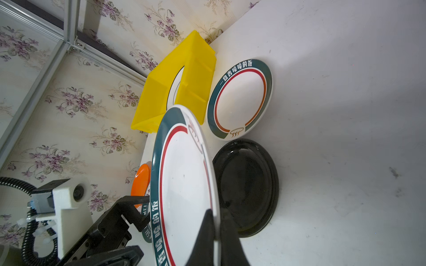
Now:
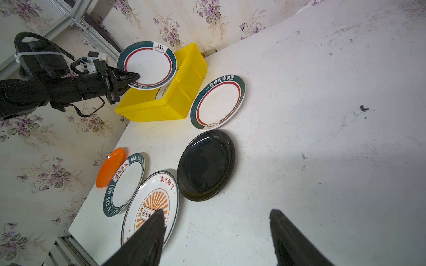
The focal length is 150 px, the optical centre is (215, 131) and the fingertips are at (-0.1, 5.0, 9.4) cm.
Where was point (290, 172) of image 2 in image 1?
[372, 199]
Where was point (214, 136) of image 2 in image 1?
[242, 149]
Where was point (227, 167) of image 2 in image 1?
[270, 190]
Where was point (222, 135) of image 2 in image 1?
[252, 146]
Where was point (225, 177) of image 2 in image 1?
[271, 205]
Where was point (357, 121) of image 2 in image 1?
out of view
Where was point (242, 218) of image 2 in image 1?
[305, 264]
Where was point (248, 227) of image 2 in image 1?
out of view
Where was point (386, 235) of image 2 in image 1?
out of view
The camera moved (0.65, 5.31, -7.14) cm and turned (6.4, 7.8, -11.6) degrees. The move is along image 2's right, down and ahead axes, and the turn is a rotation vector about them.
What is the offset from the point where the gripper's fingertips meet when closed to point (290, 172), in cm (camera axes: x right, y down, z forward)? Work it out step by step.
In image 1: (372, 199)
Lens distortion: small
With the camera's turn undone = (372, 199) rotated by (-6.4, -7.8, 11.6) degrees = (326, 238)
Parallax in y = 238 - 172 = 66 px
Pixels from centre = 238 - 131 = 107 px
Depth = (focal length * move down - pixels from centre * move ahead) / parallax = (150 * 5.31 - 107 * (-7.14)) / 66 = (796.5 - (-763.98)) / 66 = 1560.48 / 66 = 23.6 cm
Right of the camera ~ 11.7 cm
Down from the camera ~ 6.1 cm
From the fingertips = (right, down, depth) - fingertips = (11.7, 6.1, 23.6) - (-0.1, 5.0, 9.4) = (11.8, 1.1, 14.2) cm
Between the fingers? no
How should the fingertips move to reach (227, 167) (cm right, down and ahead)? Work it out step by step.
In image 1: (270, 190)
Lens distortion: small
With the camera's turn undone = (270, 190) rotated by (-6.4, -7.8, 11.6) degrees = (236, 216)
Parallax in y = 216 - 167 = 49 px
Pixels from centre = 216 - 131 = 85 px
Depth = (focal length * move down - pixels from centre * move ahead) / parallax = (150 * 5.31 - 85 * (-7.14)) / 49 = (796.5 - (-606.9)) / 49 = 1403.4 / 49 = 28.6 cm
Right of the camera ~ 2.3 cm
Down from the camera ~ 6.3 cm
From the fingertips = (right, down, depth) - fingertips = (2.3, 6.3, 28.6) - (-0.1, 5.0, 9.4) = (2.4, 1.3, 19.2) cm
Between the fingers? no
